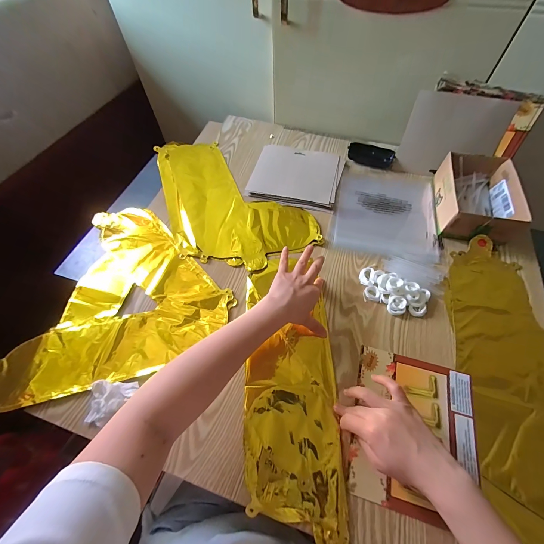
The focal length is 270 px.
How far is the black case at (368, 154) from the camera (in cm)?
65.7
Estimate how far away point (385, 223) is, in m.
0.575
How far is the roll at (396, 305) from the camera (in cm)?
45.2
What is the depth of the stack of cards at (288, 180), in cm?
62.7
